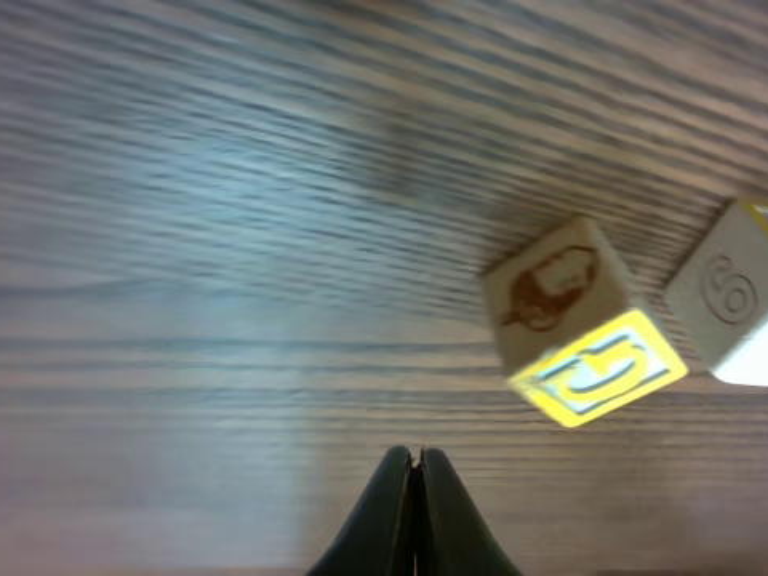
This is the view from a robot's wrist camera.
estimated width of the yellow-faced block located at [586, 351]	30mm
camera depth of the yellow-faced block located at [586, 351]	103mm
